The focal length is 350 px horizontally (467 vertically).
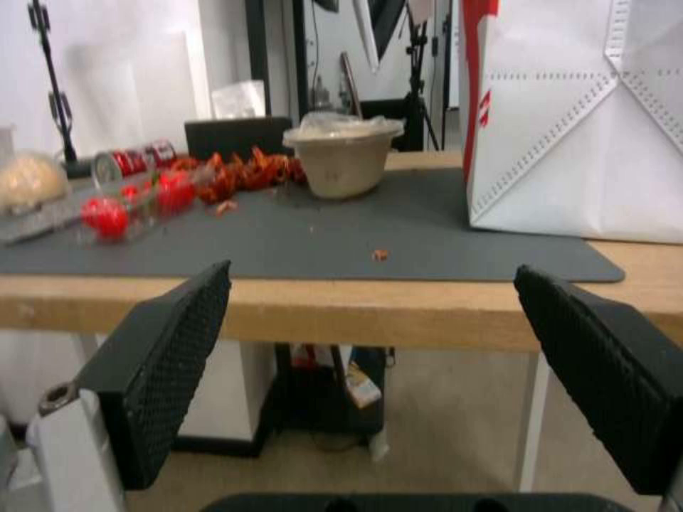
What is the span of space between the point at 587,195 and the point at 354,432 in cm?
103.7

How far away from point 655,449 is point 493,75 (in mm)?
255

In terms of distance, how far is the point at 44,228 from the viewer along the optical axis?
0.371 m

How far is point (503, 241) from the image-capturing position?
0.282 meters

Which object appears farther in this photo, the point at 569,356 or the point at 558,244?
the point at 558,244

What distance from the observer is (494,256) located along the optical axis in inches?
10.18

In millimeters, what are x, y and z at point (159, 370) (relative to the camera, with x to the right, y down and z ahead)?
(-41, 19, 76)

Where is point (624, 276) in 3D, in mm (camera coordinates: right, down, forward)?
(181, 10, 219)

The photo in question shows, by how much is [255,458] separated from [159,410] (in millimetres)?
1218

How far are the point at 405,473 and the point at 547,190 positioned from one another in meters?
0.975

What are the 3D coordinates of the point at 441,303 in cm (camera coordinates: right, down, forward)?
(6.0, 2.1, 20.8)

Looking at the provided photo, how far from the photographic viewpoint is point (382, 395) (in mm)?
1283

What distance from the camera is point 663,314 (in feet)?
0.603

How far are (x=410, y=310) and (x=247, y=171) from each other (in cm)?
39.7

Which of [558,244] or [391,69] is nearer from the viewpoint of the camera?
[558,244]

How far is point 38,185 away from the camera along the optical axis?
49.4cm

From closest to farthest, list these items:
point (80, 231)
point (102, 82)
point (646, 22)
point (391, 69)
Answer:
point (646, 22)
point (80, 231)
point (102, 82)
point (391, 69)

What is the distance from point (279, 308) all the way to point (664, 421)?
0.187m

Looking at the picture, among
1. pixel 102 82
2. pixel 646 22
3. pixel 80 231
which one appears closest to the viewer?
pixel 646 22

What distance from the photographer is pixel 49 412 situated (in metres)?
0.061

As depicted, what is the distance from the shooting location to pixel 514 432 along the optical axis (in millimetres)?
1192

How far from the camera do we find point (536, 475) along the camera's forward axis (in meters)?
1.046
